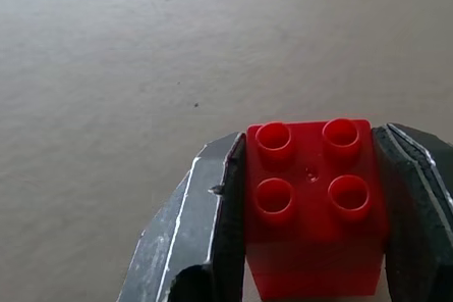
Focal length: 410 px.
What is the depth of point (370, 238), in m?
0.078
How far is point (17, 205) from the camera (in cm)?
12.5
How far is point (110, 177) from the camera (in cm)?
13.2
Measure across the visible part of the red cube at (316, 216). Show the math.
Physical span ~ 4.4 cm
Endpoints: (313, 122), (319, 295)
Span in pixels = sqrt((319 - 313)**2 + (295 - 122)**2) = 173 px
